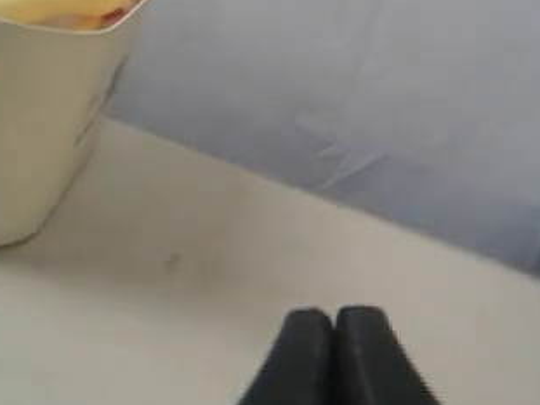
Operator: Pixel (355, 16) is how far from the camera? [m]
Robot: 0.765 m
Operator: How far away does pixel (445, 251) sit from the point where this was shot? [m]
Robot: 0.695 m
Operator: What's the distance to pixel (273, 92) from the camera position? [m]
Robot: 0.809 m
